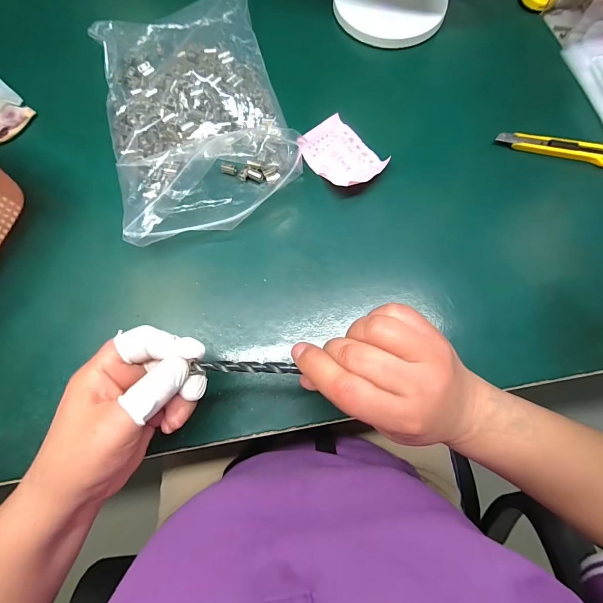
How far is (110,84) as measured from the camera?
36.3 centimetres

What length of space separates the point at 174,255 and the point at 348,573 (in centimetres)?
28.2

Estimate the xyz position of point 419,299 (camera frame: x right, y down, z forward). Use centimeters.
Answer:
(11.2, -0.2, 31.5)

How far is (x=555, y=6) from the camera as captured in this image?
0.400 metres

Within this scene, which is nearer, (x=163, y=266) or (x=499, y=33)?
(x=163, y=266)

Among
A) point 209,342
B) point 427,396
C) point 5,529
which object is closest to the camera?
point 427,396

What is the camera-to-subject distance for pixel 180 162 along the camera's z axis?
1.131 feet

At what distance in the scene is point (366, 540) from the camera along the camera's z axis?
21.4 centimetres

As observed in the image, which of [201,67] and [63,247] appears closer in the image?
[63,247]

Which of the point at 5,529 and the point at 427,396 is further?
the point at 5,529

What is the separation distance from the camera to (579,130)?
0.361 metres

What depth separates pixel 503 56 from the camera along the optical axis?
0.379 meters

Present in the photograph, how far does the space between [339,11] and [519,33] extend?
0.722 feet

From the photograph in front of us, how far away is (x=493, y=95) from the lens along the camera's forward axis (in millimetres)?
374

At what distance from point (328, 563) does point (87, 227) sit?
0.338 metres

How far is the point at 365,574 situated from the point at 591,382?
1.415 meters

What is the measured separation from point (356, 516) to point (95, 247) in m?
0.316

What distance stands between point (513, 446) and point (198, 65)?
464 millimetres

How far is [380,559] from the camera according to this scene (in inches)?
8.02

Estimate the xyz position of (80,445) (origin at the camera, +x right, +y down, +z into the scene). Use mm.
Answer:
(-121, 78, 191)

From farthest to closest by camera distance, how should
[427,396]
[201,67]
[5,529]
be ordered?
[201,67] → [5,529] → [427,396]

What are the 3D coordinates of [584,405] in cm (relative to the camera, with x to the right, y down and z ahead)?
(102.9, 37.4, 121.1)

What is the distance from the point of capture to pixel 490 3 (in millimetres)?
416
